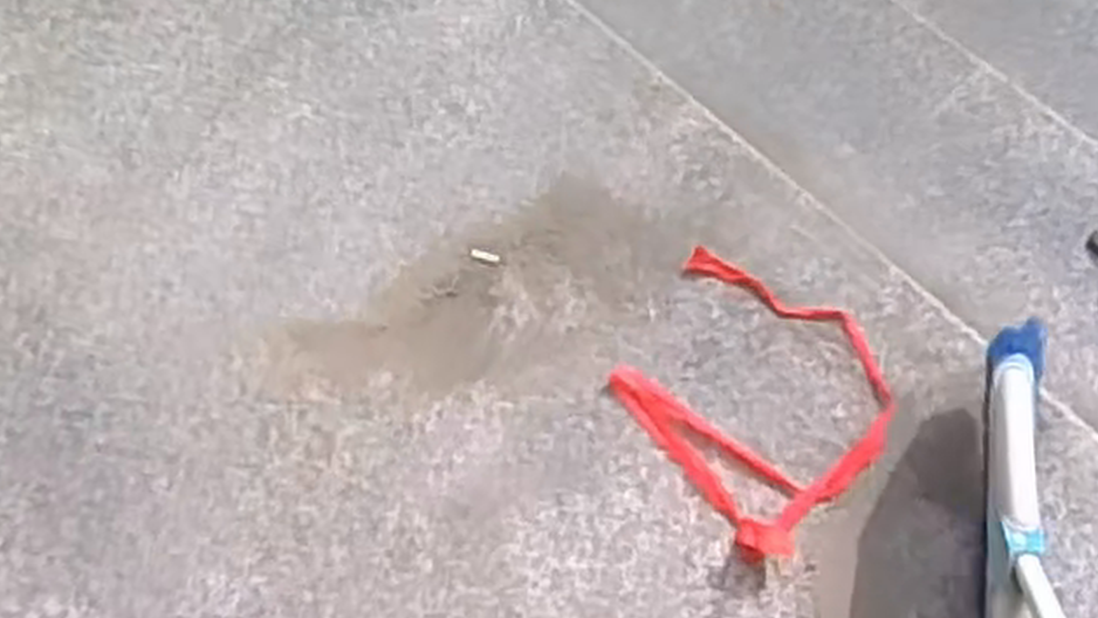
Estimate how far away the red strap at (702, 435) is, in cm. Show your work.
Edges: (684, 269), (885, 448)
Actual size ≈ 28.5 cm
Size in the image = √((885 − 684)² + (448 − 269)²) = 269 px
Focal length ≈ 1230 px
Depth = focal length × actual size / size in the image = 1230 × 28.5 / 269 = 130.3 cm
